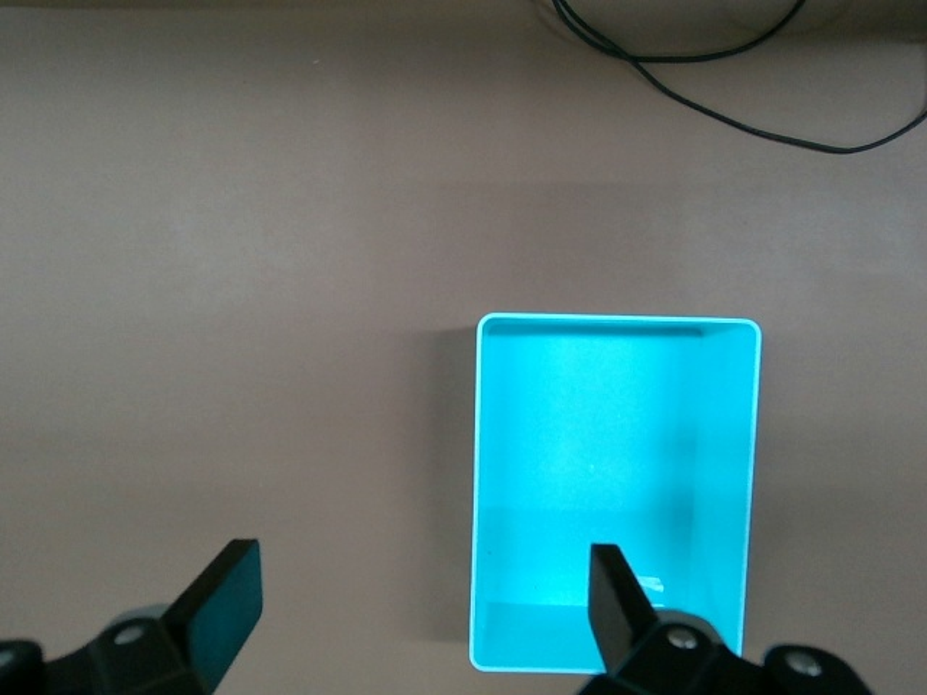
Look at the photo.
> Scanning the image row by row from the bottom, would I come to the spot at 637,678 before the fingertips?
Yes.
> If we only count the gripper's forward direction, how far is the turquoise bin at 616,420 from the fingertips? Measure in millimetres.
Approx. 411 mm.
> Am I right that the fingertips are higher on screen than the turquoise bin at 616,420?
No.
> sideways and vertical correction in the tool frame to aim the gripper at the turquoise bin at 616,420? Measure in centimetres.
Right 16.9 cm / down 6.2 cm.
